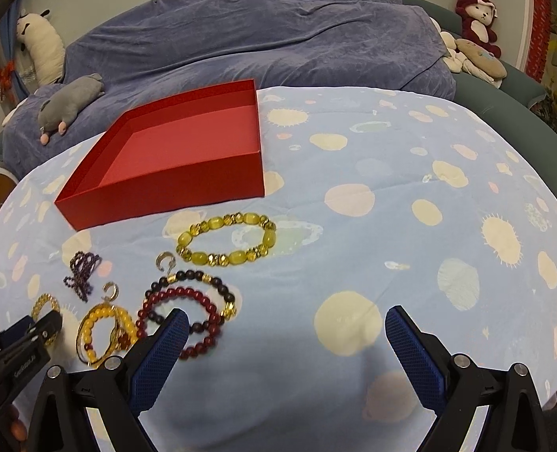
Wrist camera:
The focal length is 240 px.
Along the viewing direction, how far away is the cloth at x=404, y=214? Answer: The depth is 205 millimetres.
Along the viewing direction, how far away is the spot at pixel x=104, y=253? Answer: The depth is 200 millimetres.
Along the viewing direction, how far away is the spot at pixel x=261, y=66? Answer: The depth is 765 millimetres.
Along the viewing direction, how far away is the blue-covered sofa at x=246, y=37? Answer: The depth is 932 millimetres.
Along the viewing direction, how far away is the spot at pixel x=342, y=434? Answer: The depth is 100 millimetres.
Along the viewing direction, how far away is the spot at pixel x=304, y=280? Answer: The depth is 172 millimetres.
